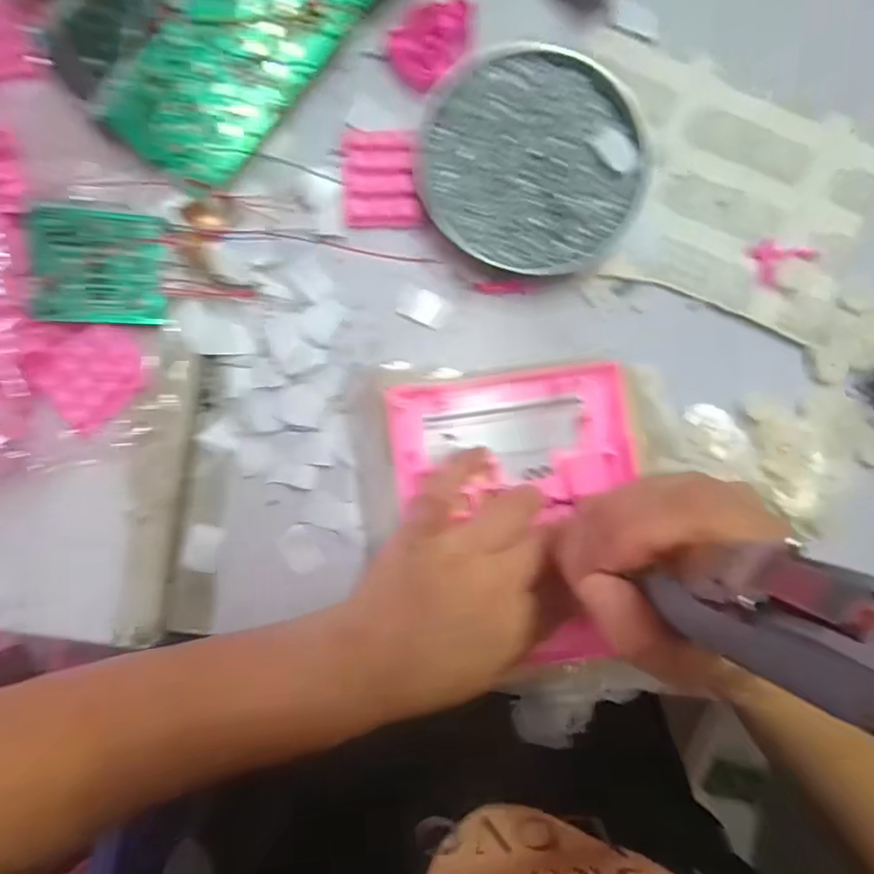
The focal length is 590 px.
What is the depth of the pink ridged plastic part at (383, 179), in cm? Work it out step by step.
Edges: (383, 131), (383, 228)
Physical size ≈ 6.0 cm
Size in pixels = 228 − 131 = 97 px
Distance = focal length × physical size / size in pixels = 590 × 6.0 / 97 = 36.5 cm
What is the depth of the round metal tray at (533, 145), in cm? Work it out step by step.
Edges: (532, 42), (532, 279)
Physical size ≈ 14.5 cm
Size in pixels = 279 − 42 = 237 px
Distance = focal length × physical size / size in pixels = 590 × 14.5 / 237 = 36.1 cm
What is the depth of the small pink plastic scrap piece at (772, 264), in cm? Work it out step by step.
Edges: (747, 255), (819, 255)
Physical size ≈ 4.5 cm
Size in pixels = 819 − 747 = 72 px
Distance = focal length × physical size / size in pixels = 590 × 4.5 / 72 = 36.9 cm
